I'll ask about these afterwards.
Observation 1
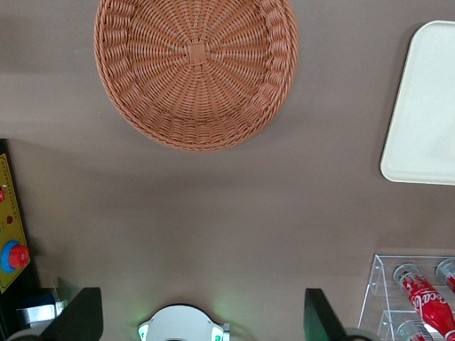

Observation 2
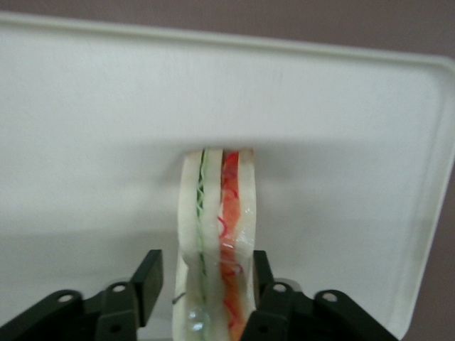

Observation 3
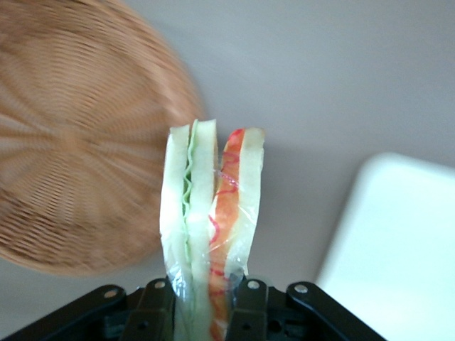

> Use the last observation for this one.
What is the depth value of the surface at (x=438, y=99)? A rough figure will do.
30 cm
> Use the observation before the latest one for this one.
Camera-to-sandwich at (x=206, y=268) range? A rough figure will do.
16 cm
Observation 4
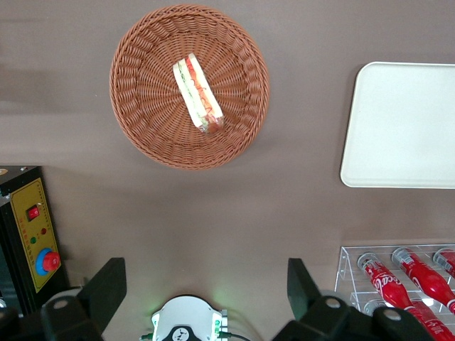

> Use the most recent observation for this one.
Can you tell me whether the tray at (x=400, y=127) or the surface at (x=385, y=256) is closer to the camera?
The tray at (x=400, y=127)
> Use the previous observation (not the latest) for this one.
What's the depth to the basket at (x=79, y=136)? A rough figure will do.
31 cm
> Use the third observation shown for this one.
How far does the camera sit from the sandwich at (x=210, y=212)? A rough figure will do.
12 cm
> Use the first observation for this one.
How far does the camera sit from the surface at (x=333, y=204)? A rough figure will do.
65 cm
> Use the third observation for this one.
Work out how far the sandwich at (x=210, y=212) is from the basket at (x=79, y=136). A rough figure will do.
26 cm
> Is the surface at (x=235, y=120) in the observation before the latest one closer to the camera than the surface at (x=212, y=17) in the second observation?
Nope
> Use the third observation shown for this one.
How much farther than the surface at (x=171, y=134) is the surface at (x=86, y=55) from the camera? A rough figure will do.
15 cm
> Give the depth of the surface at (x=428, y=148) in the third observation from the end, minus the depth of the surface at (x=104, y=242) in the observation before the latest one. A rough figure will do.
-9 cm
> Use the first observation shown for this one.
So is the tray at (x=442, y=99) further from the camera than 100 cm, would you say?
Nope
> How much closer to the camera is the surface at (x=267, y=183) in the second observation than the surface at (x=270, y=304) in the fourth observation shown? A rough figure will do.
53 cm
